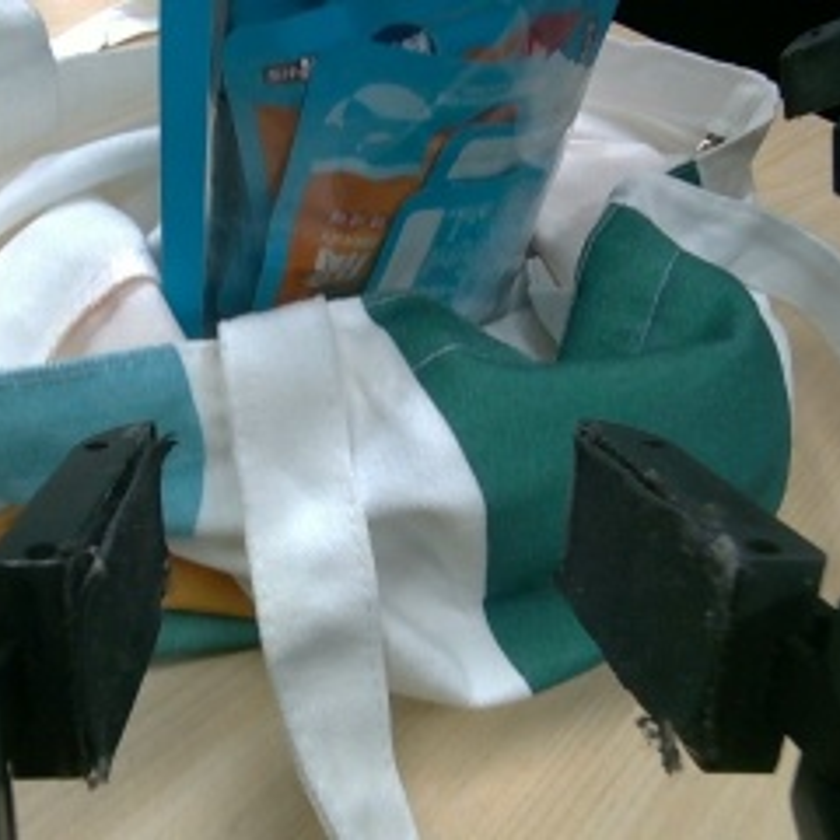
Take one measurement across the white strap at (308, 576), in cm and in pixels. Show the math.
Physical size ≈ 2.3 cm
Opposite edges: (252, 586), (373, 566)
Size in pixels = √((373 - 252)² + (586 - 566)²) = 123 px
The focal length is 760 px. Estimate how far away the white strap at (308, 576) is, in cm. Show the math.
Distance = focal length × physical size / size in pixels = 760 × 2.3 / 123 = 14.2 cm
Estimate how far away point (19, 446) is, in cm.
15.0
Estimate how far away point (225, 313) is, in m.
0.182
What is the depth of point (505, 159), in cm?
17.5
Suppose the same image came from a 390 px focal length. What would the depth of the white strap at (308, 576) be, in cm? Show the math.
Distance = focal length × physical size / size in pixels = 390 × 2.3 / 123 = 7.3 cm
